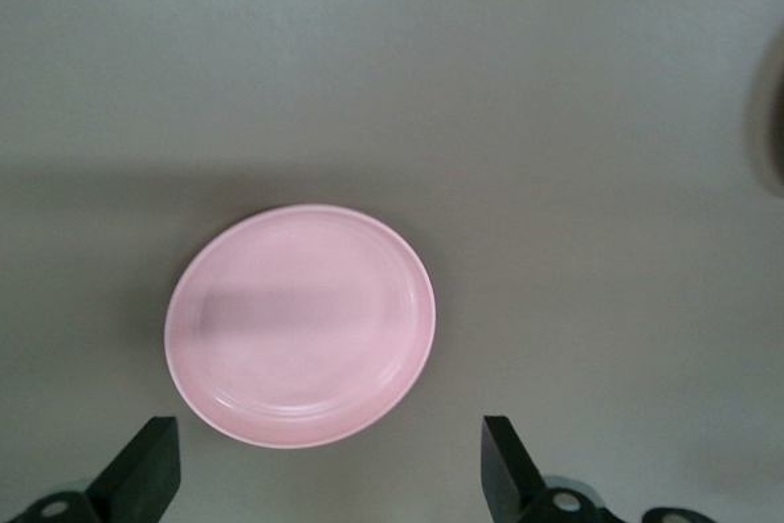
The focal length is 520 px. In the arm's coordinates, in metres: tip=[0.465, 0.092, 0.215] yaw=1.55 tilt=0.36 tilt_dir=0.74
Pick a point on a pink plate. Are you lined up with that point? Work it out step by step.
Pink plate: pixel (299, 319)
Spot straight below the gripper: (271, 223)
Offset right in the image ≈ 0.017 m
Offset up in the image ≈ -0.082 m
Image right, in the arm's axes = (cos(yaw), sin(yaw)) = (cos(1.55), sin(1.55)) = (0.021, 1.000)
Image up, in the arm's axes = (-sin(yaw), cos(yaw)) = (-1.000, 0.021)
Move = offset right × image right + offset up × image up = 0.017 × (0.021, 1.000) + (-0.082) × (-1.000, 0.021) = (0.082, 0.015) m
Target = tip + move = (0.465, 0.092) + (0.082, 0.015) = (0.547, 0.107) m
Length of the move = √(0.082² + 0.015²) = 0.083 m
Lined up (within 0.02 m)? 0.083 ≥ 0.02, so no
